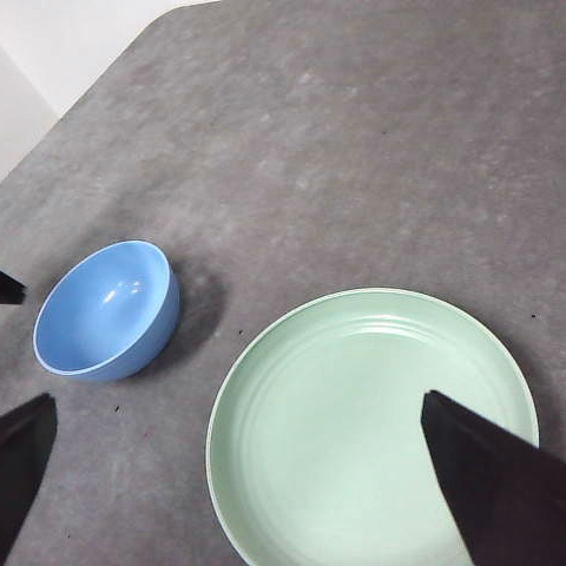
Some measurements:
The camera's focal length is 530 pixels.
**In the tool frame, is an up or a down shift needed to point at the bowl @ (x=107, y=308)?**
down

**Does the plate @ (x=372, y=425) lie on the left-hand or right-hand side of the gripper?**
right

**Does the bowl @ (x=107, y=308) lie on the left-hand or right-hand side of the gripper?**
left

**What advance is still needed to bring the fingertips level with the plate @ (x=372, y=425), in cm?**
18.0 centimeters

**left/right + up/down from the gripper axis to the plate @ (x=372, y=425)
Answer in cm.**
right by 8.4 centimeters and down by 13.7 centimeters

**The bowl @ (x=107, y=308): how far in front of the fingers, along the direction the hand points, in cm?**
35.8 centimeters

